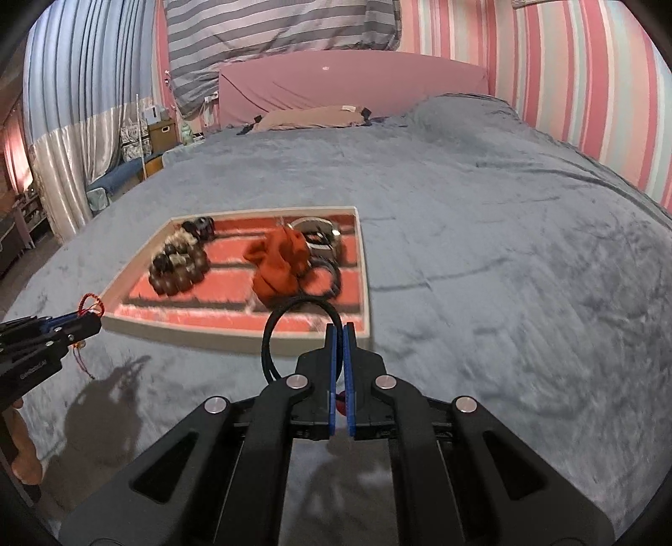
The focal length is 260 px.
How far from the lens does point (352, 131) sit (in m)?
1.12

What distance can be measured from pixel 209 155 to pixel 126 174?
41.13 inches

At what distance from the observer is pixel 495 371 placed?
7.39 inches

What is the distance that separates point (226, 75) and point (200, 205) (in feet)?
5.37

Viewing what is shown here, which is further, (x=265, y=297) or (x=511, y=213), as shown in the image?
(x=511, y=213)

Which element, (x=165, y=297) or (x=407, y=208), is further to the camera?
(x=407, y=208)

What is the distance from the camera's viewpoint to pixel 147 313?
0.838 ft

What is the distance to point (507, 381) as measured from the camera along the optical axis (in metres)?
0.18

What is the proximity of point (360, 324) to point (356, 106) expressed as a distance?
5.597 ft

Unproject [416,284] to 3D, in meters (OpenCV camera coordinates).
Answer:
(0.093, 0.020, 0.292)

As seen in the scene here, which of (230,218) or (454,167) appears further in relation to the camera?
(454,167)

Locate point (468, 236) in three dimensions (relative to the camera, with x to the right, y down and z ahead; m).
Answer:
(0.206, -0.048, 0.366)

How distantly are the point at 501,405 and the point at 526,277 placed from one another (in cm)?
18.7

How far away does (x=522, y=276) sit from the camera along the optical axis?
0.28 m

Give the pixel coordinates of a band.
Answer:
[316,229]

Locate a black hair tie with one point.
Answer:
(280,332)

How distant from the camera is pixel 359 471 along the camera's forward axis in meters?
0.14

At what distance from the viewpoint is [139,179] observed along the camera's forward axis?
4.770ft

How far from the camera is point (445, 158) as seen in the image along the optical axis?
2.390ft
